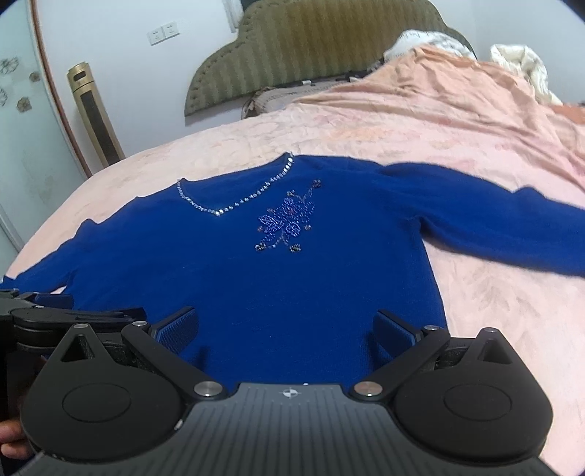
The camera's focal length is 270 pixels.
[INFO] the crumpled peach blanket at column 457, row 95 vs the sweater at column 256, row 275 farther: the crumpled peach blanket
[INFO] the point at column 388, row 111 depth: 48.2 centimeters
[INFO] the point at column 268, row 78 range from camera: 129.1 centimeters
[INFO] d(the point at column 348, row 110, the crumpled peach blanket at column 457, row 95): 26.1 centimeters
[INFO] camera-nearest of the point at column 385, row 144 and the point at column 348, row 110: the point at column 385, row 144
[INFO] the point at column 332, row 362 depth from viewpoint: 15.5 centimeters
